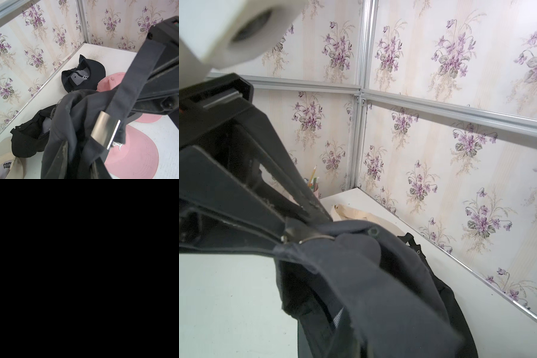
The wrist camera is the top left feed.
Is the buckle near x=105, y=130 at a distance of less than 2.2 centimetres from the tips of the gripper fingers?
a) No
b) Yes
a
